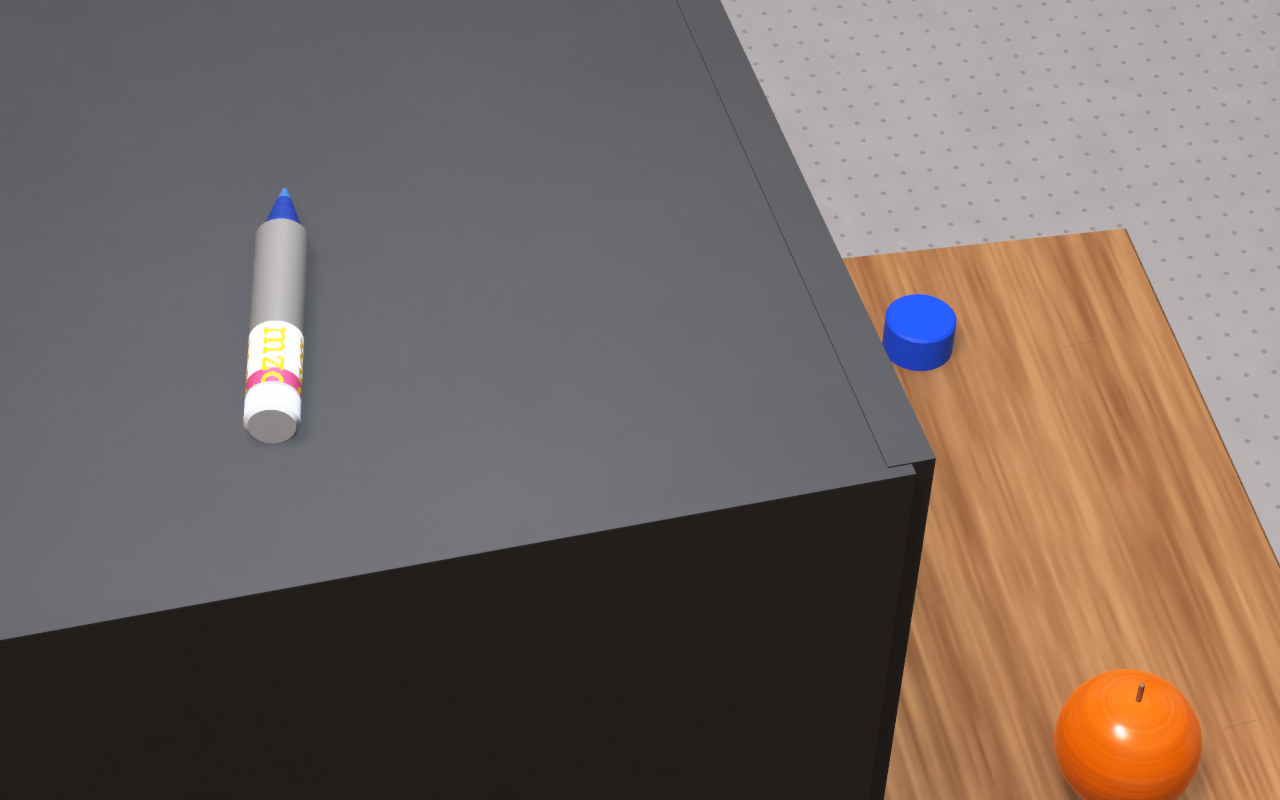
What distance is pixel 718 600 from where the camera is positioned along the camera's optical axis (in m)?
0.721

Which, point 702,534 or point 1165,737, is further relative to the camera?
point 1165,737

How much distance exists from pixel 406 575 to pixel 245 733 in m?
0.065

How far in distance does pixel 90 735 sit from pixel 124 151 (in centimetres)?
17.8

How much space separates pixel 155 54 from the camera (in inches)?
32.07

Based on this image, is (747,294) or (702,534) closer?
(702,534)

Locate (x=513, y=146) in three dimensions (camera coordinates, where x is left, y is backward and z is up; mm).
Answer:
(36, -790, 72)

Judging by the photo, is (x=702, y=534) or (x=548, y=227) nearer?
(x=702, y=534)

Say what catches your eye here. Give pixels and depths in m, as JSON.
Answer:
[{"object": "marker", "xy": [277, 326], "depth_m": 0.716}]

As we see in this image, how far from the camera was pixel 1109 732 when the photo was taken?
1160mm

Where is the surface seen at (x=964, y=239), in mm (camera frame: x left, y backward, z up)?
(-331, -2862, 164)

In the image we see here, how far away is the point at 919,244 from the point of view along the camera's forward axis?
9.367 ft

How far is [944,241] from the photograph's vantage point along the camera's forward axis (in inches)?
112.57

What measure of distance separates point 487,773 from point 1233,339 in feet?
6.972

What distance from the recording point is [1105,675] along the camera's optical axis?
3.884 feet

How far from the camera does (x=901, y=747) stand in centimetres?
121.7

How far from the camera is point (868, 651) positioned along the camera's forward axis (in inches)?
29.66

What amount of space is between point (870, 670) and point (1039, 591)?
0.537m
